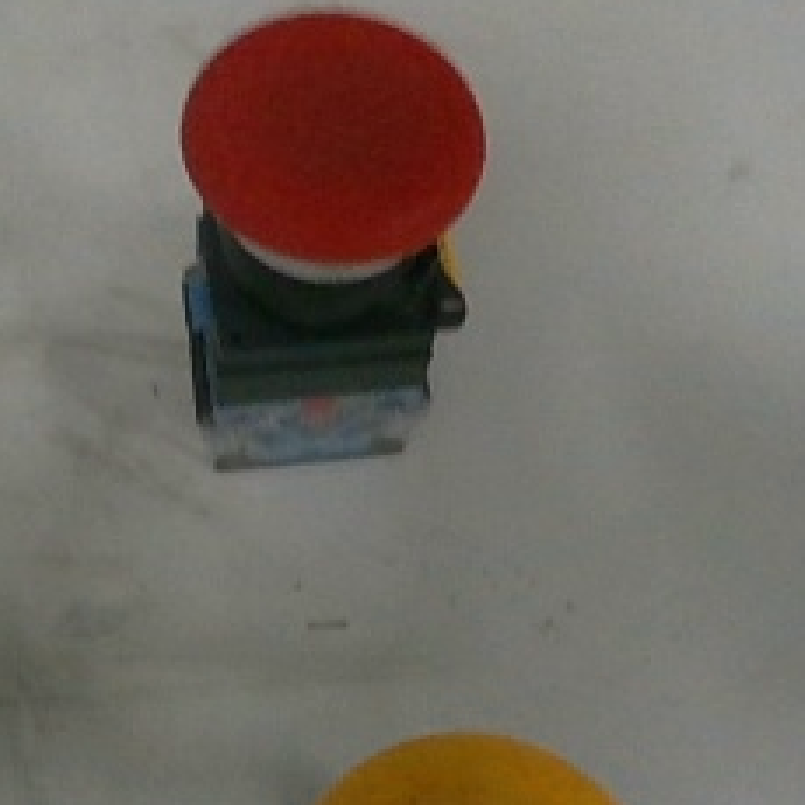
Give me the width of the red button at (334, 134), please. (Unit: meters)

0.037 meters

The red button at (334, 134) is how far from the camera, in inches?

6.8 inches

